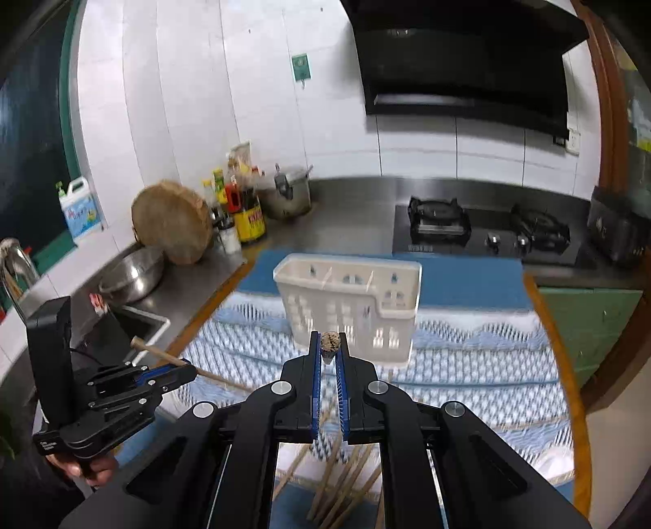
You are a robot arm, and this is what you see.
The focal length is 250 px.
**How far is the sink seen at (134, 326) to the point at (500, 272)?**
93.5 centimetres

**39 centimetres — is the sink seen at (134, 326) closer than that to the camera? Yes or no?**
No

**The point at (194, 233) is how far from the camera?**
70.9 centimetres

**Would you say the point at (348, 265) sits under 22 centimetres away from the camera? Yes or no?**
No

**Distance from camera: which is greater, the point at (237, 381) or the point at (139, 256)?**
The point at (139, 256)

